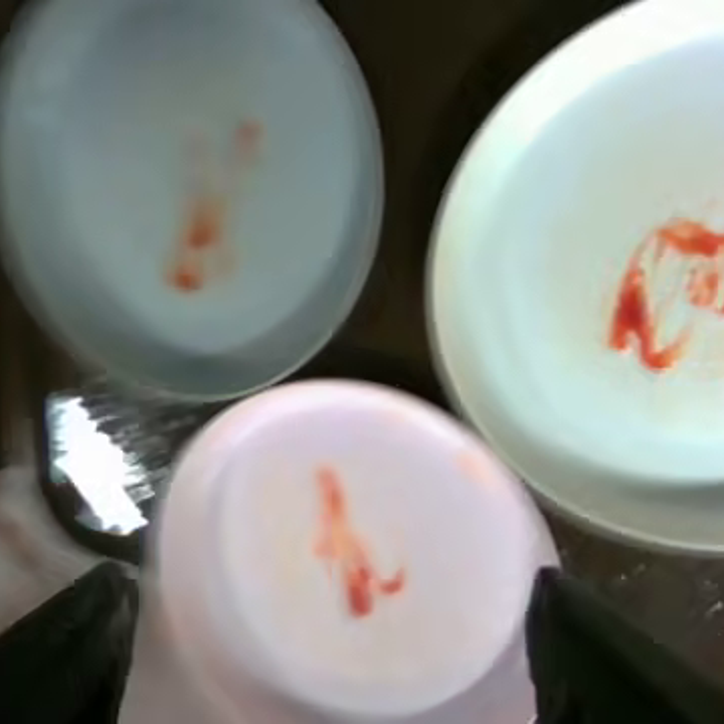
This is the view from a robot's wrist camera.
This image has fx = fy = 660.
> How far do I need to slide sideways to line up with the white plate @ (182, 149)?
Left by 6.5 cm
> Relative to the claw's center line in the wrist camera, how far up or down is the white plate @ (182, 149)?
Up by 3.6 cm
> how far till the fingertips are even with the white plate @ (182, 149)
22.9 cm
